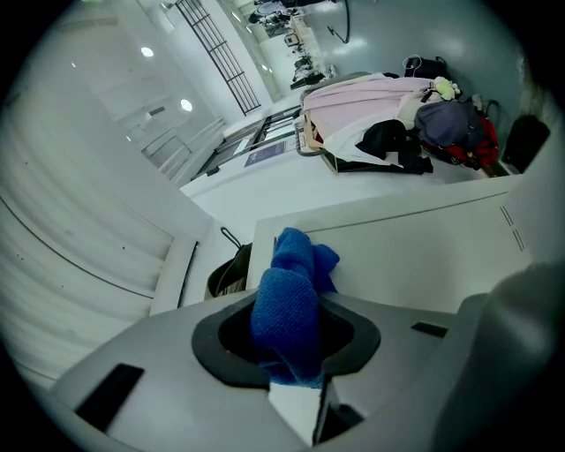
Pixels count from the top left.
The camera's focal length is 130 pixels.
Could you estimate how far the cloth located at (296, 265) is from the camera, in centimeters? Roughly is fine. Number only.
9
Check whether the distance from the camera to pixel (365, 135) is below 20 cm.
nope
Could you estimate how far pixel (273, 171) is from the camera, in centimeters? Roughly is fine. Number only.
110
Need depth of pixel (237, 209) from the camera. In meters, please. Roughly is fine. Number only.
1.00
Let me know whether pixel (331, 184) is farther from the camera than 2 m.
nope
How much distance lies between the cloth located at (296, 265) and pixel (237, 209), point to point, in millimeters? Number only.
990
